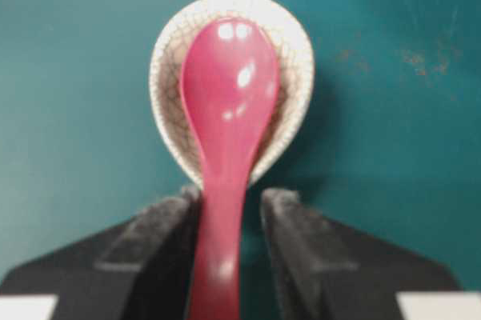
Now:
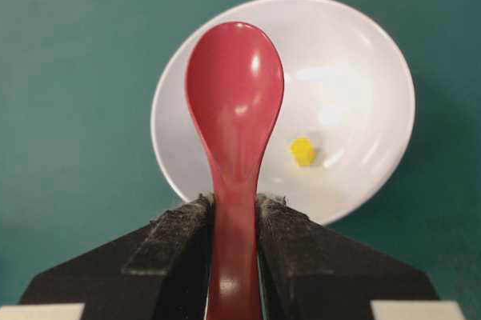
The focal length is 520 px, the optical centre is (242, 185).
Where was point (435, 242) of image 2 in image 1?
out of view
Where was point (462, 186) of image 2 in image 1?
out of view
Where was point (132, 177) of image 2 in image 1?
out of view
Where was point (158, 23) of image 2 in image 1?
out of view
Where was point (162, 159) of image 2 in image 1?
out of view
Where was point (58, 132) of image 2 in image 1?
out of view
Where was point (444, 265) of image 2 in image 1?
out of view
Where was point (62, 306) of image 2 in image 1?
on the gripper
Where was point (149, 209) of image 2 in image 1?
out of view
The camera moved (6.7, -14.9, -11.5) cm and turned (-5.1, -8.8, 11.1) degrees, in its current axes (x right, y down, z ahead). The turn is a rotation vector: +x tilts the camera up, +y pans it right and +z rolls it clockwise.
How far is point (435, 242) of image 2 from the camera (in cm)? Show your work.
Same point in image 1: out of view, so can't triangulate
Depth ≈ 32.0 cm
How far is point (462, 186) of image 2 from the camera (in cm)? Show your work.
Same point in image 1: out of view, so can't triangulate
Depth ≈ 33.2 cm
